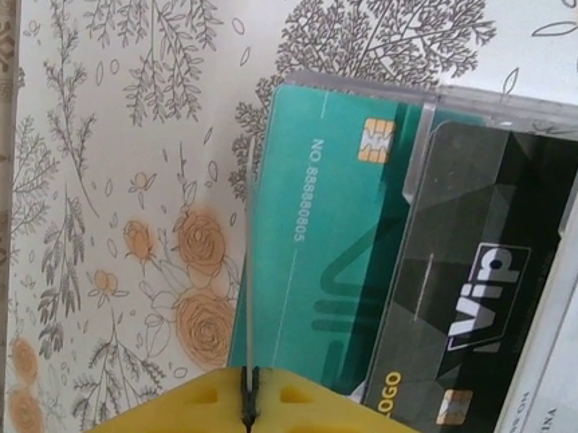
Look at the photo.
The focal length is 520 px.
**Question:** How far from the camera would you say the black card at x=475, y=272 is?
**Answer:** 132mm

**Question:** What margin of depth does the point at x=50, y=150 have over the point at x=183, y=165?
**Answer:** 45mm

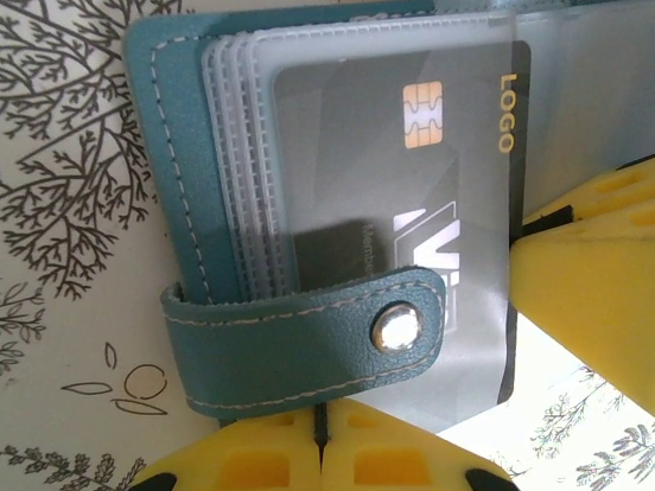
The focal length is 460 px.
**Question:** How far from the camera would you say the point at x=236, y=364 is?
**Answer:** 74mm

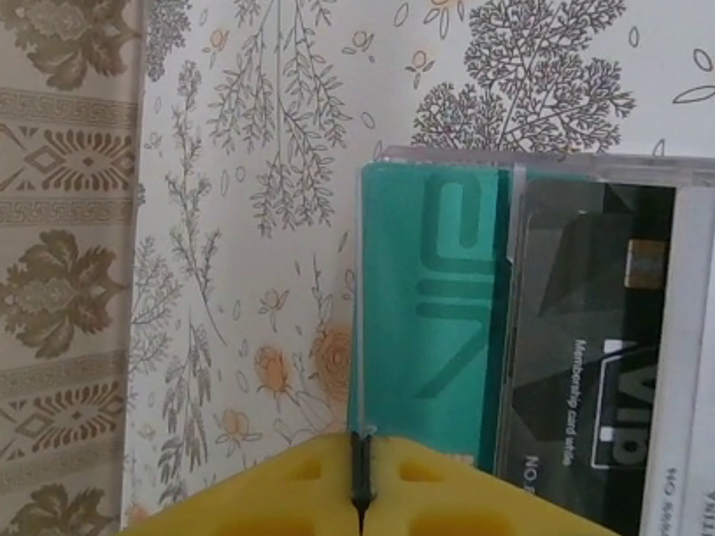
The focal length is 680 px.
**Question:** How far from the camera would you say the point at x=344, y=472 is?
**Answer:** 81mm

